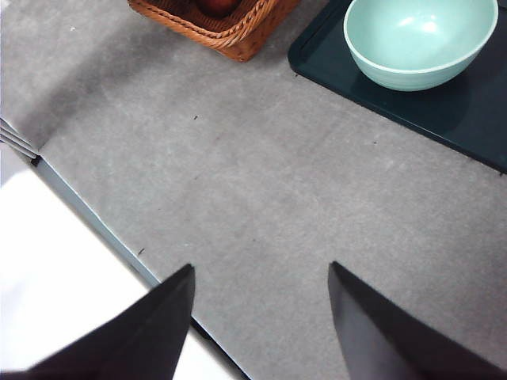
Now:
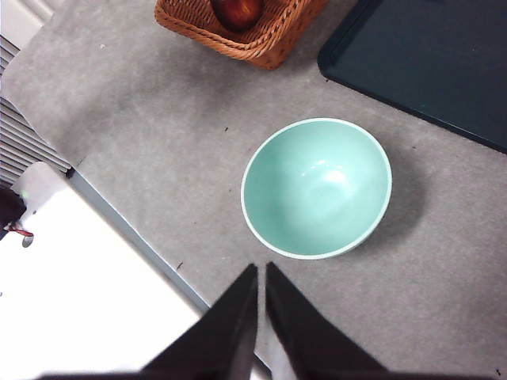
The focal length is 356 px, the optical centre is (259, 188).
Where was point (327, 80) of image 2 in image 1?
[296, 75]
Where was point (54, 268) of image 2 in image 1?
[9, 252]
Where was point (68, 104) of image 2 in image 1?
[33, 86]
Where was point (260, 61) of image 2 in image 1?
[232, 52]
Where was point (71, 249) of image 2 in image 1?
[28, 233]
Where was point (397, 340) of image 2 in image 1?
hidden
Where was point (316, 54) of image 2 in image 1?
[287, 49]
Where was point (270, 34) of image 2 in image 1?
[242, 24]
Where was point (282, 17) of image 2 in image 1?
[254, 9]
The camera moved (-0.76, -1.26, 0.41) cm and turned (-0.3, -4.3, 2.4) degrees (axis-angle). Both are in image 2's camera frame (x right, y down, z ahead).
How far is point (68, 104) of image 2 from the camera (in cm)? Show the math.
Same point in image 1: (33, 86)
Lens distortion: small
Without the rotation = (33, 86) rotated by (0.3, 4.3, -2.4) degrees = (65, 97)
Disparity in y = 97 - 104 = -7 px, too small to triangulate
Estimated depth: about 52.9 cm
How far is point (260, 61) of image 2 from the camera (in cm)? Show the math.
Same point in image 1: (232, 52)
Lens distortion: small
Without the rotation = (232, 52) rotated by (0.3, 4.3, -2.4) degrees = (253, 51)
Disparity in y = 51 - 61 = -10 px
Pixels from centre = 51 - 188 = -137 px
Depth = (focal length * move down - pixels from centre * move ahead) / disparity = (356 * (-1.26) - (-137) * 0.41) / (-10) = (-448.56 - (-56.17)) / (-10) = -392.39 / (-10) = 39.2 cm
